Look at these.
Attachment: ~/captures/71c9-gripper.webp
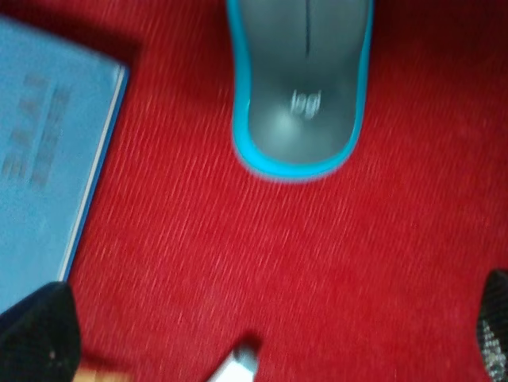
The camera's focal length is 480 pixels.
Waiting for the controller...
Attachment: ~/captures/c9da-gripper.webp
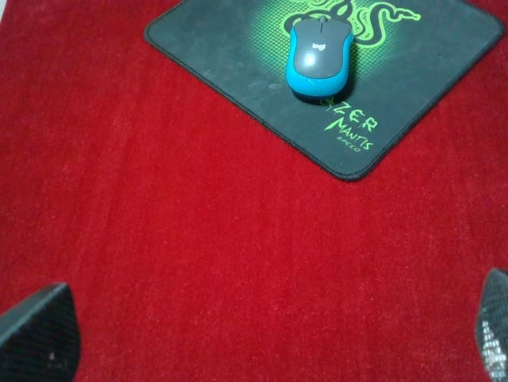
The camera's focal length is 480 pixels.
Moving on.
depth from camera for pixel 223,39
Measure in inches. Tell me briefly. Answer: Roughly 19.0 in from the viewpoint.
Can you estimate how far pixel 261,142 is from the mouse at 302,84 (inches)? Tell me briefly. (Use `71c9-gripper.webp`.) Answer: Looks like 1.0 in.
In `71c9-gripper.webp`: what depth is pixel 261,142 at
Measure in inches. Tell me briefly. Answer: Depth: 7.3 in.
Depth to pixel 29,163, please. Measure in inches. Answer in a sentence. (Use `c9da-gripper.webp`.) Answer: It's 16.4 in away.
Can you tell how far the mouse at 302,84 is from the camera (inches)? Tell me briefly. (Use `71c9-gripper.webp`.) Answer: Around 7.0 in.
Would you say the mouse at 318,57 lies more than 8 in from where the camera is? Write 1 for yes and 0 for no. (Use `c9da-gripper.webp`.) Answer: 1
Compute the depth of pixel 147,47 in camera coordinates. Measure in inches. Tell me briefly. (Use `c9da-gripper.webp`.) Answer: Somewhere near 19.0 in.
